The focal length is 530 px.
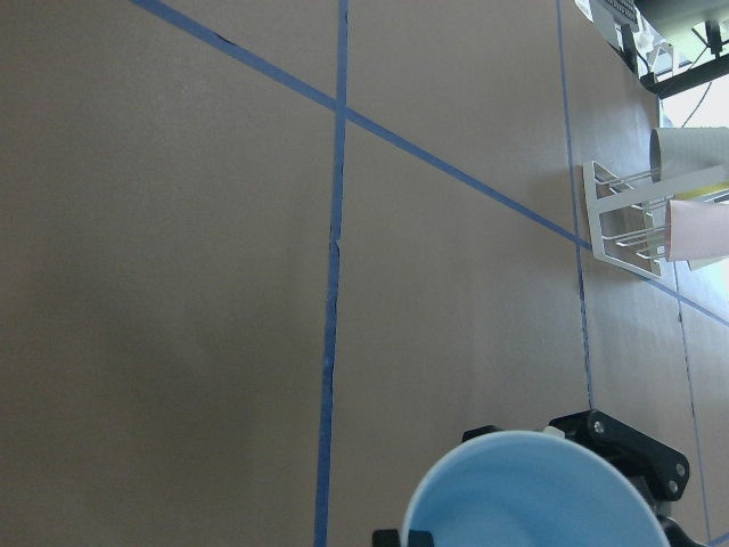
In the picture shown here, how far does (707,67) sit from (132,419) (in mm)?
1261

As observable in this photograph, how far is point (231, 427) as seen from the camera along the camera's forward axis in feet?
0.934

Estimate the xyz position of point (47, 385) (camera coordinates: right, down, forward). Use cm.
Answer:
(-13.7, 4.7, 22.7)

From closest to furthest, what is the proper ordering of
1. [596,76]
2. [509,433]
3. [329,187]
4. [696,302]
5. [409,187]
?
[509,433] → [329,187] → [409,187] → [596,76] → [696,302]

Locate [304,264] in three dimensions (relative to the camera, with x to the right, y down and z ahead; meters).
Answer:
(-0.039, -0.007, 0.339)

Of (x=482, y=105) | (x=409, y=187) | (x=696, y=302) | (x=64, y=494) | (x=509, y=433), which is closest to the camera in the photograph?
(x=509, y=433)

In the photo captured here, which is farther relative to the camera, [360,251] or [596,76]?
[596,76]

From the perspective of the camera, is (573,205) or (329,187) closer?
(329,187)

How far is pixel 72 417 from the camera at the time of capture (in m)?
0.232

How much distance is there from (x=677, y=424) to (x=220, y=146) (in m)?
0.804

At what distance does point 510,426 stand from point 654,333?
447mm

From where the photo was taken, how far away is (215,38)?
0.320 metres

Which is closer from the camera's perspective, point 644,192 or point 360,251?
point 360,251

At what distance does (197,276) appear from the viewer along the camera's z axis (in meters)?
0.285

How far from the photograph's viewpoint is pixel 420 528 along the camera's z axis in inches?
8.43

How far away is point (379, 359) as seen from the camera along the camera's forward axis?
0.373m

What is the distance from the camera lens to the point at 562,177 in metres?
0.653

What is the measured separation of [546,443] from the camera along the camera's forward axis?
0.649ft

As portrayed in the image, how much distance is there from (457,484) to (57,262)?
19.9 centimetres

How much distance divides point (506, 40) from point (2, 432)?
23.74 inches

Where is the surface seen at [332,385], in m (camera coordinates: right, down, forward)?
(-0.021, 0.070, 0.338)

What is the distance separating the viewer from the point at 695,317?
981 mm

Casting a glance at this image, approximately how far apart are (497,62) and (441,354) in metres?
0.349
